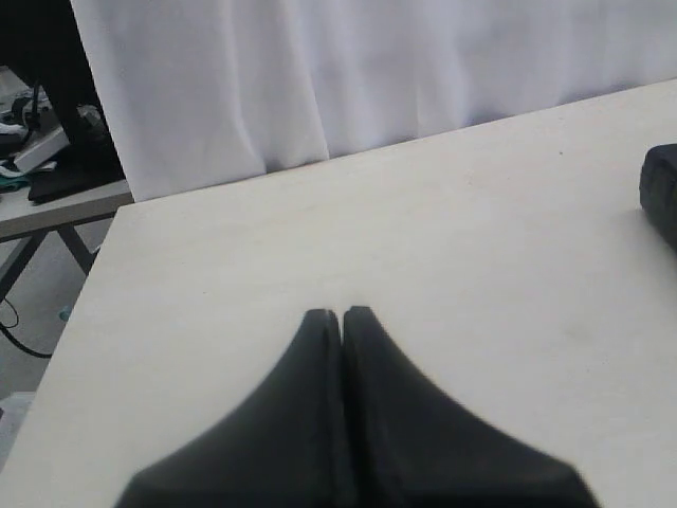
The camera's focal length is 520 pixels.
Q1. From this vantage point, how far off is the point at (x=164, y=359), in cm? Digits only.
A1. 41.4

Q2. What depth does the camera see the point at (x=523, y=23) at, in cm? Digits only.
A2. 65.5

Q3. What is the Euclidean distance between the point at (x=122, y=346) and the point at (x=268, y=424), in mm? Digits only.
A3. 410

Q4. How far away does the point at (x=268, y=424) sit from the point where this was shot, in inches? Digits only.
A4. 2.7

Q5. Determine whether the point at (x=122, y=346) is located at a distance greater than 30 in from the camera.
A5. no

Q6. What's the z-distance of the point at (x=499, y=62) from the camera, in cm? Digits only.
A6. 67.7

